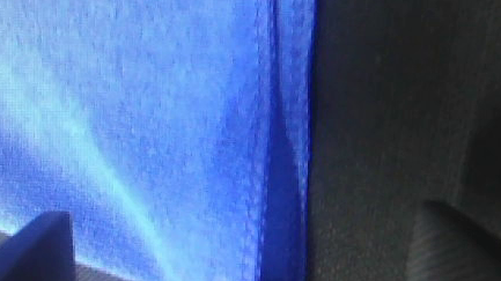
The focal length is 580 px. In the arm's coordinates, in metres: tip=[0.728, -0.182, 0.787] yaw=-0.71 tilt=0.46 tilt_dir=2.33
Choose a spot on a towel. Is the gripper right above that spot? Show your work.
Towel: pixel (90, 12)
Going straight down, the gripper lands at: (299, 175)
Offset right in the image ≈ -0.066 m
Offset up in the image ≈ 0.038 m
Image right, in the arm's axes = (cos(yaw), sin(yaw)) = (cos(-0.71), sin(-0.71)) = (0.758, -0.652)
Image up, in the arm's axes = (-sin(yaw), cos(yaw)) = (0.652, 0.758)
Move = offset right × image right + offset up × image up = -0.066 × (0.758, -0.652) + 0.038 × (0.652, 0.758) = (-0.025, 0.072) m
New position = tip + move = (0.728, -0.182) + (-0.025, 0.072) = (0.703, -0.110) m
Distance to move = √((-0.025)² + 0.072²) = 0.076 m
Lined up (within 0.02 m)? 0.076 ≥ 0.02, so no
